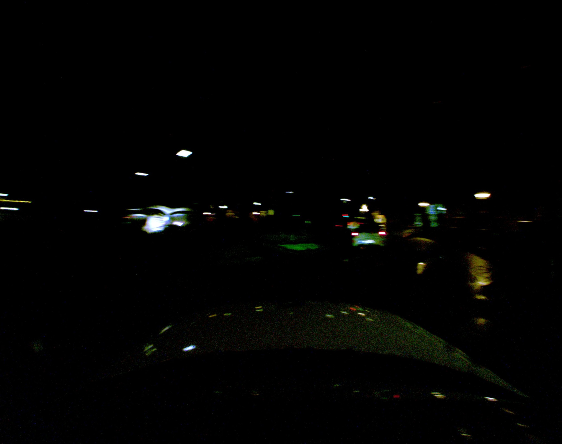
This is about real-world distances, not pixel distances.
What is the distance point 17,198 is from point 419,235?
213 ft

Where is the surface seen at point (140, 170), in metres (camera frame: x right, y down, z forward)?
(-6.43, -2.20, 9.38)

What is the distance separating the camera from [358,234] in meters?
11.1

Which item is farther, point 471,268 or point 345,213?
point 345,213

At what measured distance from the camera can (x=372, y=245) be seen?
10.6 m

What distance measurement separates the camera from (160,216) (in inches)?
821

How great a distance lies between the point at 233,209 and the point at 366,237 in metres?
53.8

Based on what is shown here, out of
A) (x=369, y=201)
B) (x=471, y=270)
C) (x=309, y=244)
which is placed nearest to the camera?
(x=471, y=270)

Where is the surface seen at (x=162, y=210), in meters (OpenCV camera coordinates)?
(-12.29, -1.00, 21.02)

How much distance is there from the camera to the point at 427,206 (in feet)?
92.4

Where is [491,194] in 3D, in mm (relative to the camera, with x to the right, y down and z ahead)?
(17447, -2190, 17758)

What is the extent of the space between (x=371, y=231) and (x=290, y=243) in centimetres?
448

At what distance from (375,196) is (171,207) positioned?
33.1 metres

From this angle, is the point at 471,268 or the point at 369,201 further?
the point at 369,201

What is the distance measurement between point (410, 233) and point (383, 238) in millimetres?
16259

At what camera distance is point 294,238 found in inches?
501

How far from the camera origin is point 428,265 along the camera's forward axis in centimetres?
722

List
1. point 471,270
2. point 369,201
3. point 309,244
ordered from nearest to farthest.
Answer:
1. point 471,270
2. point 309,244
3. point 369,201

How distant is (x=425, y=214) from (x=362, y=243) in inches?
917

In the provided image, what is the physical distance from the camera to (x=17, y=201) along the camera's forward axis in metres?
38.2

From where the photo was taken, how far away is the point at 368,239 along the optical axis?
10.8 metres

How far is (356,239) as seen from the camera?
36.6 ft
